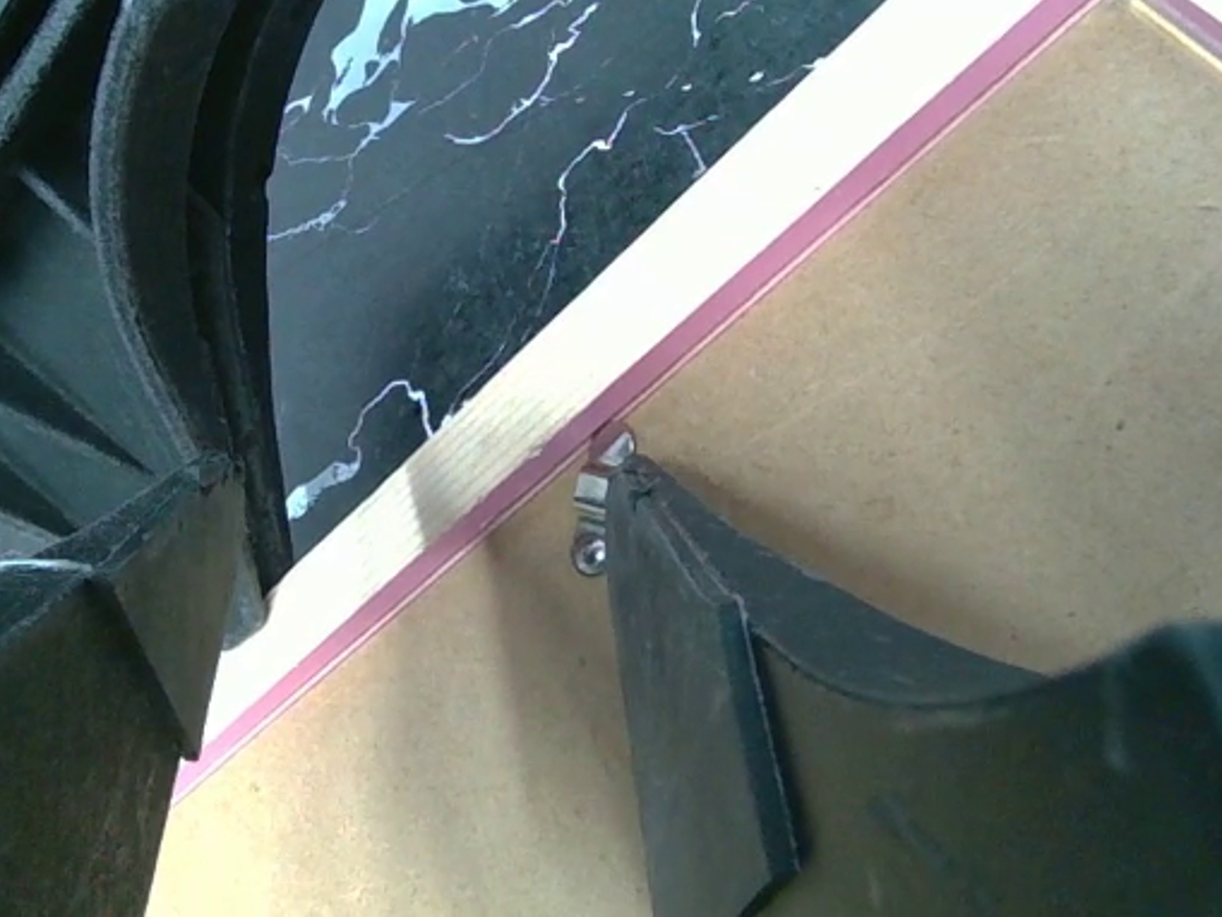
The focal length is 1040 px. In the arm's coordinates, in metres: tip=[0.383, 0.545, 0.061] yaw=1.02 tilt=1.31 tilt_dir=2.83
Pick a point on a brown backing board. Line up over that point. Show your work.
Brown backing board: at (1093, 411)
Where the gripper would land: (516, 499)
Gap right in the image ≈ 0.081 m
Gap up in the image ≈ -0.002 m
Image right, in the arm's axes = (cos(yaw), sin(yaw)) = (cos(1.02), sin(1.02)) = (0.523, 0.852)
Image up, in the arm's axes = (-sin(yaw), cos(yaw)) = (-0.852, 0.523)
Move = gap right × image right + gap up × image up = 0.081 × (0.523, 0.852) + (-0.002) × (-0.852, 0.523) = (0.044, 0.068) m
New position = tip + move = (0.383, 0.545) + (0.044, 0.068) = (0.427, 0.613) m
Distance to move = √(0.044² + 0.068²) = 0.081 m
Lined up before the move (within 0.02 m)? 0.081 ≥ 0.02, so no
